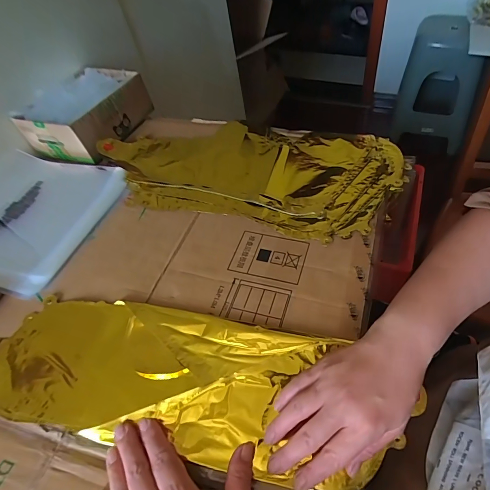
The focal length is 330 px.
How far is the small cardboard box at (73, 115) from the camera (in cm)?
57.3
